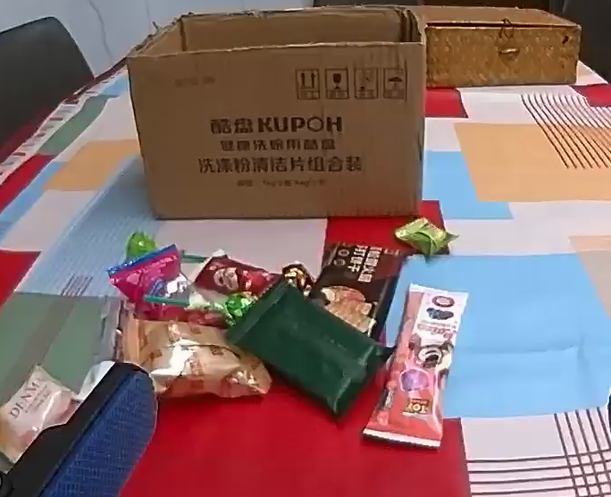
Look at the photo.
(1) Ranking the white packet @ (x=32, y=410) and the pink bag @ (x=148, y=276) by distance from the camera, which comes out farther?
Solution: Of the white packet @ (x=32, y=410) and the pink bag @ (x=148, y=276), the one farther from the camera is the pink bag.
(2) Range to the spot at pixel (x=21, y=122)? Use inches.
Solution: The spot at pixel (x=21, y=122) sits 38.5 inches from the camera.
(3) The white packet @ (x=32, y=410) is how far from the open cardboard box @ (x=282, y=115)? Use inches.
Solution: Between the open cardboard box @ (x=282, y=115) and the white packet @ (x=32, y=410), the distance is 10.5 inches.
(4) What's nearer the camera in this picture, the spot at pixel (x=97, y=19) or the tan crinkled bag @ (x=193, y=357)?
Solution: From the camera's viewpoint, the closer of the spot at pixel (x=97, y=19) and the tan crinkled bag @ (x=193, y=357) is the tan crinkled bag @ (x=193, y=357).
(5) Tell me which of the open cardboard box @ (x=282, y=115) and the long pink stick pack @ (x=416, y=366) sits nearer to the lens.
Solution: The nearer to the camera, of the open cardboard box @ (x=282, y=115) and the long pink stick pack @ (x=416, y=366), is the long pink stick pack.
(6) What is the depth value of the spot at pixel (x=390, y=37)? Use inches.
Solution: From the look of it, the spot at pixel (x=390, y=37) is 19.2 inches from the camera.
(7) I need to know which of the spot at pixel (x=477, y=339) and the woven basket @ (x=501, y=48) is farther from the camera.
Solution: Between the woven basket @ (x=501, y=48) and the spot at pixel (x=477, y=339), the one that lies farther from the camera is the woven basket @ (x=501, y=48).
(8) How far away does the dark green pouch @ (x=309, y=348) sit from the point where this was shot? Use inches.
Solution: The photo places the dark green pouch @ (x=309, y=348) at a depth of 11.9 inches.
